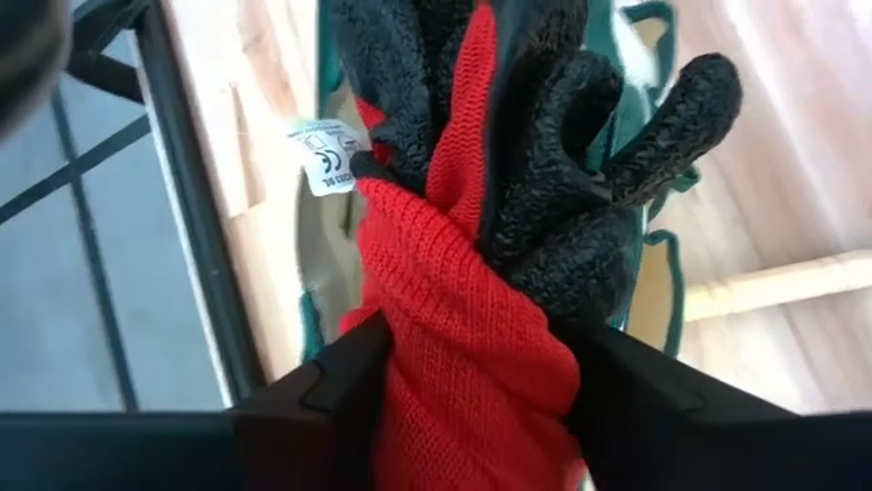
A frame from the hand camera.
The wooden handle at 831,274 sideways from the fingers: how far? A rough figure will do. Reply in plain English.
Something like 0.18 metres right.
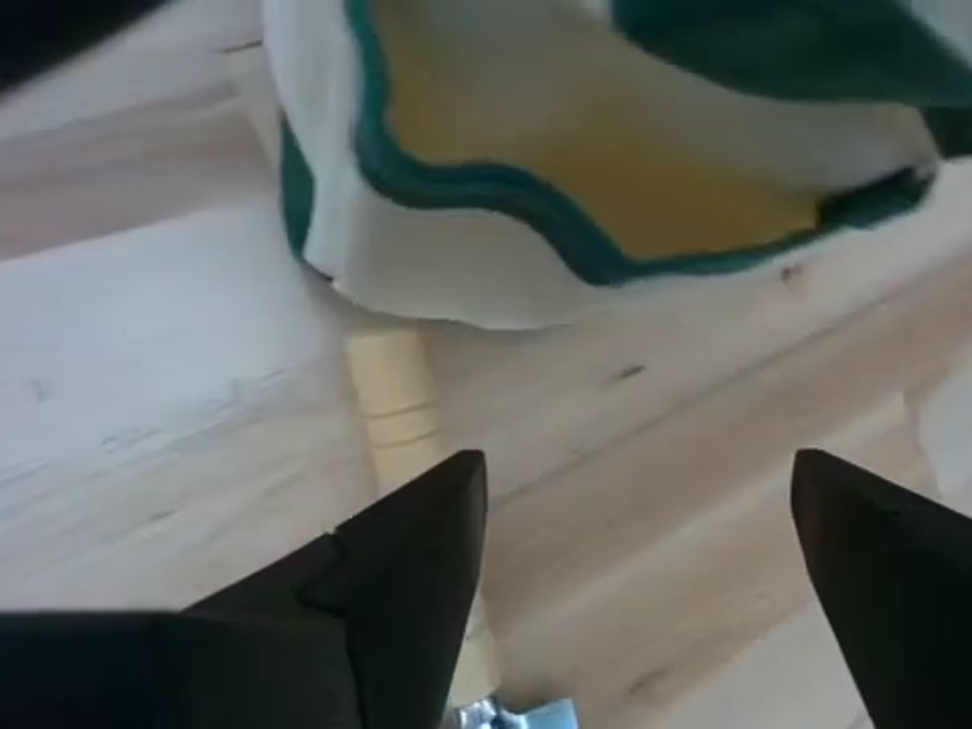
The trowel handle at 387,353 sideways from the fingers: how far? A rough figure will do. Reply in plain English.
Something like 0.06 metres left.
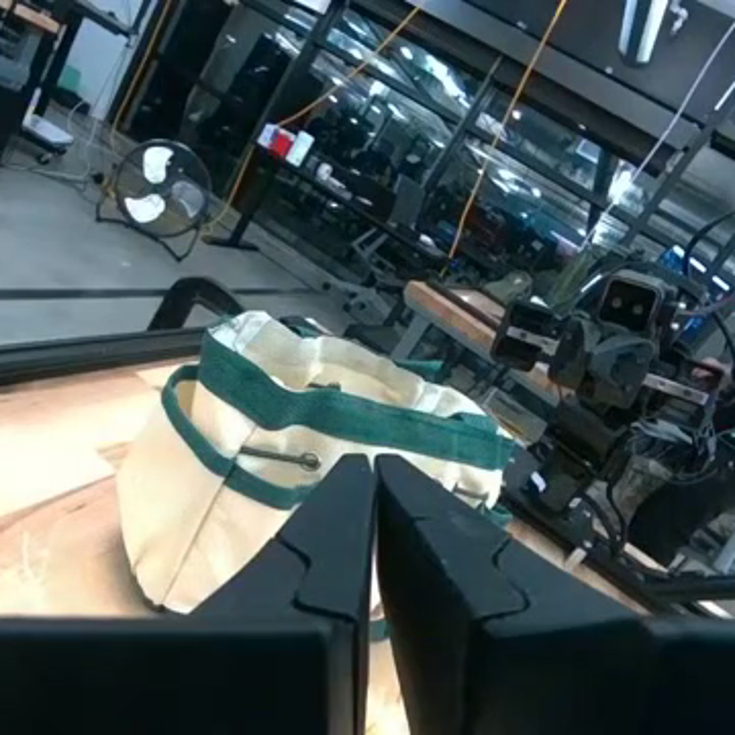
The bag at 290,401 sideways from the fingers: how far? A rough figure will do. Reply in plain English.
Something like 0.02 metres left.
